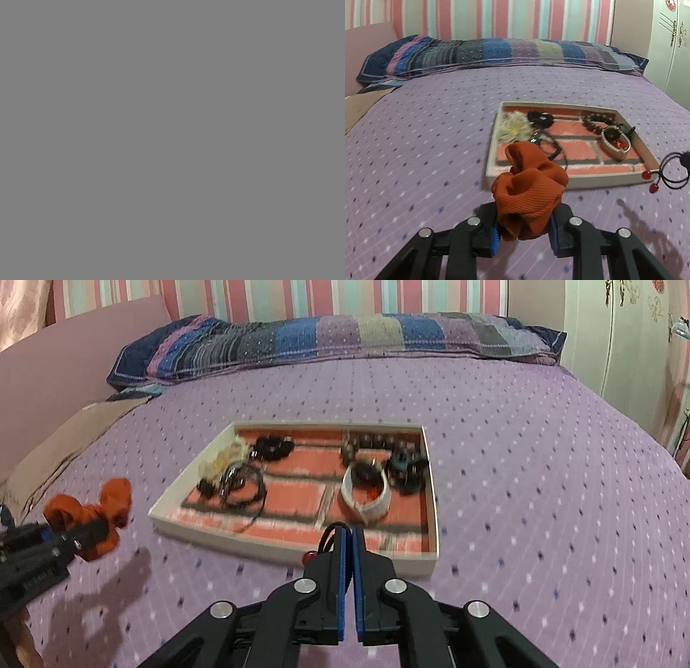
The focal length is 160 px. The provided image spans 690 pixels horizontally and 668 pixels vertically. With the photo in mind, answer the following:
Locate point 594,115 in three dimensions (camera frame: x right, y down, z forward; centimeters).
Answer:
(20.8, -6.9, 41.0)

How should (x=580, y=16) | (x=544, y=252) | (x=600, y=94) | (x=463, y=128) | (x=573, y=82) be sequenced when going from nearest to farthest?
(x=544, y=252) → (x=463, y=128) → (x=600, y=94) → (x=573, y=82) → (x=580, y=16)

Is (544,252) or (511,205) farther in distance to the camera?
(544,252)

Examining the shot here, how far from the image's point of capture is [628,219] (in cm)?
18.9

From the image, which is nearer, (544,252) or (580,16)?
(544,252)

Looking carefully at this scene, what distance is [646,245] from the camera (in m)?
0.146

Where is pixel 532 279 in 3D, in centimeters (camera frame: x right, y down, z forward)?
(1.6, 15.7, 13.6)

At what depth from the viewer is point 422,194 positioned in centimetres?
22.4

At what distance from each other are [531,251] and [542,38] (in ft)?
5.437

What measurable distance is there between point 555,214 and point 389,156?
0.376 meters

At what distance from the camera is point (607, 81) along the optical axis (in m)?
0.765

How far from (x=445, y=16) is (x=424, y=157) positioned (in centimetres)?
152.0

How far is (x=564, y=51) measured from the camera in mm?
908

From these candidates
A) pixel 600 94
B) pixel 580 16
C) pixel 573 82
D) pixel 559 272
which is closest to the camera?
pixel 559 272

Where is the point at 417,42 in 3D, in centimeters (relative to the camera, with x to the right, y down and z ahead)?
(-83.6, -82.0, 100.8)

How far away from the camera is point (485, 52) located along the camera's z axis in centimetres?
85.1

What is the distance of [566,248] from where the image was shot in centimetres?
6.0

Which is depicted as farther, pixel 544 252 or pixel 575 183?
pixel 575 183

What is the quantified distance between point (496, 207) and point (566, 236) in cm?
4.3

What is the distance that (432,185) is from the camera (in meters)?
0.243

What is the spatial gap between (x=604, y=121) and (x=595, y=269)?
435 mm

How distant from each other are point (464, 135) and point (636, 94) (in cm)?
79.2

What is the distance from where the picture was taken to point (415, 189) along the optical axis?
231 millimetres
